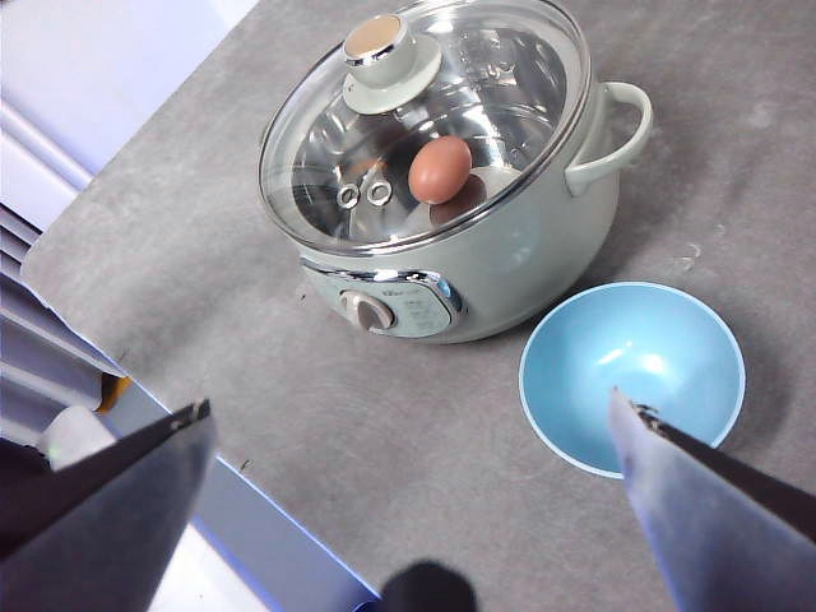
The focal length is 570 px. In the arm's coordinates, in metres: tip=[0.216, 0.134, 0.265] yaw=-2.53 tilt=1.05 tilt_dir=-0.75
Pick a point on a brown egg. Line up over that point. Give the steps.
Brown egg: pixel (440, 170)
Where the gripper would land: (566, 606)
Offset right in the picture: about -0.038 m
Offset up in the picture: about 0.276 m
Picture right, in the arm's axes = (cos(yaw), sin(yaw)) = (cos(-2.53), sin(-2.53)) = (-0.819, -0.574)
Picture up, in the arm's axes = (-sin(yaw), cos(yaw)) = (0.574, -0.819)
Move = offset right * picture right + offset up * picture up = -0.038 * (-0.819, -0.574) + 0.276 * (0.574, -0.819) = (0.190, -0.204) m
New position = tip + move = (0.216, 0.134) + (0.190, -0.204) = (0.406, -0.070) m
Distance to move = sqrt(0.190^2 + (-0.204)^2) = 0.279 m
Lined up to begin with (within 0.02 m)? 0.279 >= 0.02, so no
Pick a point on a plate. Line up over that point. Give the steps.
Plate: pixel (631, 376)
Where the gripper would land: (566, 606)
Offset right in the picture: about 0.063 m
Offset up in the picture: about 0.124 m
Picture right, in the arm's axes = (cos(yaw), sin(yaw)) = (cos(-2.53), sin(-2.53)) = (-0.819, -0.574)
Picture up, in the arm's axes = (-sin(yaw), cos(yaw)) = (0.574, -0.819)
Move = offset right * picture right + offset up * picture up = 0.063 * (-0.819, -0.574) + 0.124 * (0.574, -0.819) = (0.020, -0.138) m
New position = tip + move = (0.216, 0.134) + (0.020, -0.138) = (0.236, -0.004) m
Distance to move = sqrt(0.020^2 + (-0.138)^2) = 0.139 m
Lined up to begin with (within 0.02 m)? 0.139 >= 0.02, so no
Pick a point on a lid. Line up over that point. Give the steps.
Lid: pixel (510, 77)
Where the gripper would land: (566, 606)
Offset right in the picture: about 0.024 m (measured in the arm's xy plane; from this camera angle, the point appears left of the landing spot)
Offset up in the picture: about 0.332 m
Picture right, in the arm's axes = (cos(yaw), sin(yaw)) = (cos(-2.53), sin(-2.53)) = (-0.819, -0.574)
Picture up, in the arm's axes = (-sin(yaw), cos(yaw)) = (0.574, -0.819)
Move = offset right * picture right + offset up * picture up = 0.024 * (-0.819, -0.574) + 0.332 * (0.574, -0.819) = (0.171, -0.286) m
New position = tip + move = (0.216, 0.134) + (0.171, -0.286) = (0.387, -0.152) m
Distance to move = sqrt(0.171^2 + (-0.286)^2) = 0.333 m
Lined up to begin with (within 0.02 m)? 0.333 >= 0.02, so no
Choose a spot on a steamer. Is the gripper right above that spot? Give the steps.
Steamer: pixel (536, 268)
Where the gripper would land: (566, 606)
Offset right in the picture: about 0.019 m (measured in the arm's xy plane; from this camera angle, the point appears left of the landing spot)
Offset up in the picture: about 0.177 m
Picture right, in the arm's axes = (cos(yaw), sin(yaw)) = (cos(-2.53), sin(-2.53)) = (-0.819, -0.574)
Picture up, in the arm's axes = (-sin(yaw), cos(yaw)) = (0.574, -0.819)
Move = offset right * picture right + offset up * picture up = 0.019 * (-0.819, -0.574) + 0.177 * (0.574, -0.819) = (0.086, -0.156) m
New position = tip + move = (0.216, 0.134) + (0.086, -0.156) = (0.302, -0.022) m
Distance to move = sqrt(0.086^2 + (-0.156)^2) = 0.178 m
Lined up (within 0.02 m)? 0.178 >= 0.02, so no
